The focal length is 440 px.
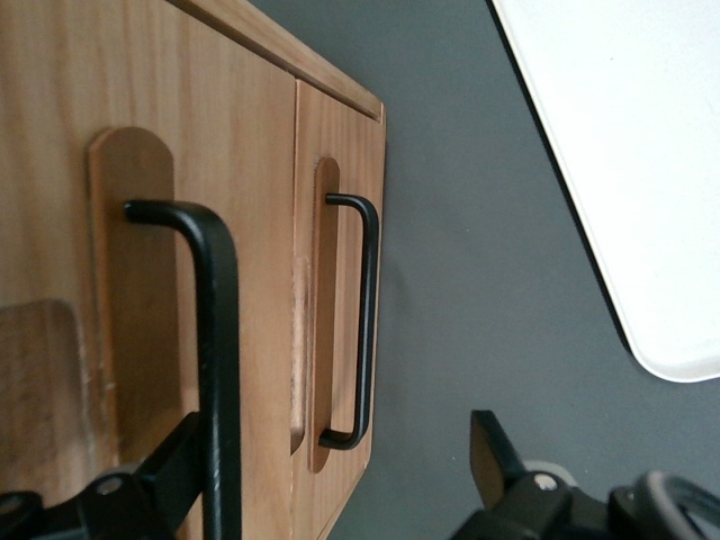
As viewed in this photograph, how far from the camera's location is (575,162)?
336mm

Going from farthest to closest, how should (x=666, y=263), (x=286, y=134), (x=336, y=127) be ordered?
(x=666, y=263) > (x=336, y=127) > (x=286, y=134)

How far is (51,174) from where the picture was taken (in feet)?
0.365

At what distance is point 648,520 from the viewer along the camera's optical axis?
0.270 ft

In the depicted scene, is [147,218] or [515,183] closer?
[147,218]

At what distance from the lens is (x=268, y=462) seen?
23.6 cm

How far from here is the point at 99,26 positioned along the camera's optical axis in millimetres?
120

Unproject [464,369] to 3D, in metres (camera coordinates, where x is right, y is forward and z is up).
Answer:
(0.090, 0.395, -0.090)

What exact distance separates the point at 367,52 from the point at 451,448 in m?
0.371

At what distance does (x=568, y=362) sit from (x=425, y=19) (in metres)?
0.311

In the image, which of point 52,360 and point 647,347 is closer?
point 52,360

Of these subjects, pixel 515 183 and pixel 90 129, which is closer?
pixel 90 129

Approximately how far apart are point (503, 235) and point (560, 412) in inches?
6.33

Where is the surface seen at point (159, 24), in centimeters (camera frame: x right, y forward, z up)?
(-6.7, 13.9, 8.0)

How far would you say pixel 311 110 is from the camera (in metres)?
0.242

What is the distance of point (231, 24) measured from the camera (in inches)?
6.76

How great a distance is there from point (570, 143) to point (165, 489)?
1.134ft

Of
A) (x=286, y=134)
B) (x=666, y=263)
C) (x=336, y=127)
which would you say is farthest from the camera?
(x=666, y=263)

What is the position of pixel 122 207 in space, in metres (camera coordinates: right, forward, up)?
(-0.072, 0.127, 0.018)

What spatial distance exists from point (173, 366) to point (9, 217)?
70 mm

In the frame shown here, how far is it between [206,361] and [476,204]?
0.958 feet

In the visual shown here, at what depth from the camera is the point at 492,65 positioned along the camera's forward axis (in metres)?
0.346

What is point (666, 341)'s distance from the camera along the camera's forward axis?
1.100ft
